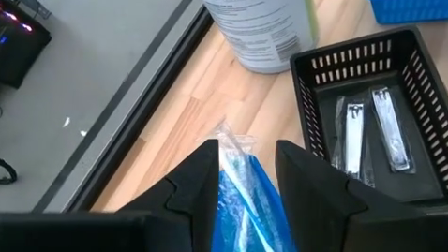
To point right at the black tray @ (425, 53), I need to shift 15.9 cm to the right and 0.9 cm up.
